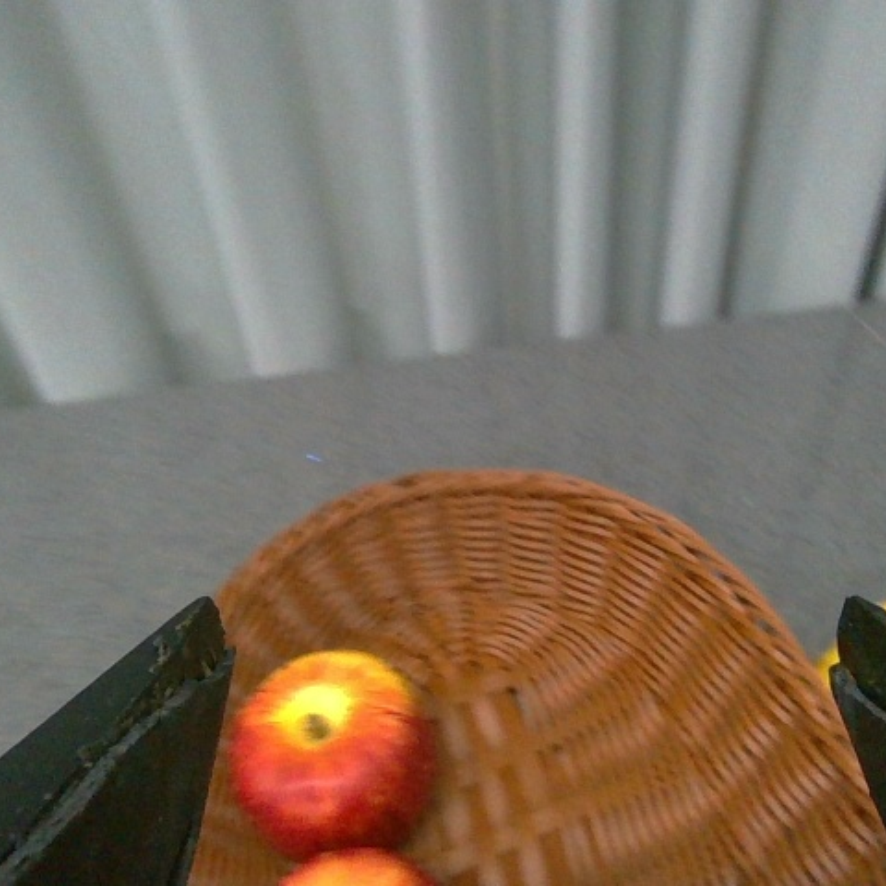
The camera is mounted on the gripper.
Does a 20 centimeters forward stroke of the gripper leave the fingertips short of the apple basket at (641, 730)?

nope

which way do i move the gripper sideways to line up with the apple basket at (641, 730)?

right

